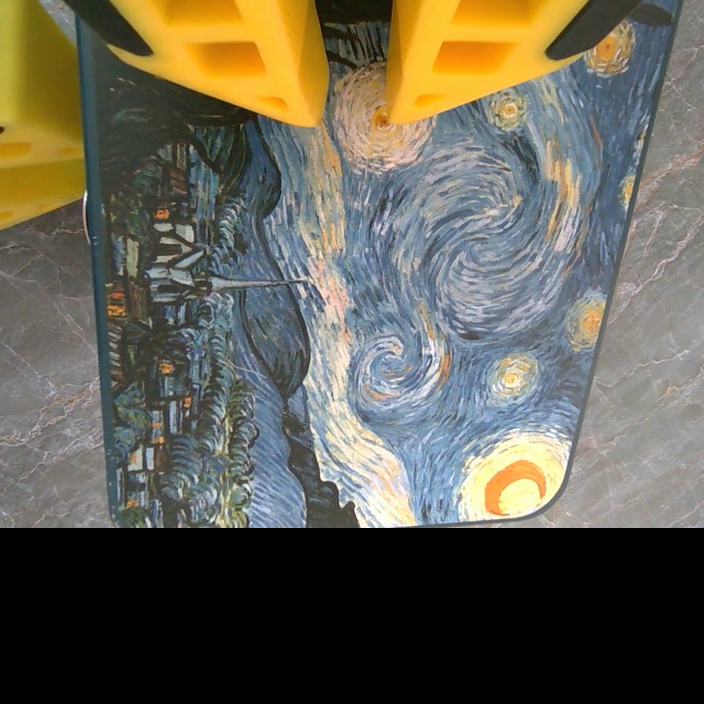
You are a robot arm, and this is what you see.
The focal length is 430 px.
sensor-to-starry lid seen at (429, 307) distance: 11 centimeters
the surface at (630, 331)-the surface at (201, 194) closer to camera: The surface at (201, 194)
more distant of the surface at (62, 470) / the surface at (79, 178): The surface at (62, 470)
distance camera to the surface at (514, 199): 11 centimeters
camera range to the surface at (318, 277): 10 centimeters
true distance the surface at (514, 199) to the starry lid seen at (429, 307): 3 centimeters
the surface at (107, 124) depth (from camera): 9 centimeters
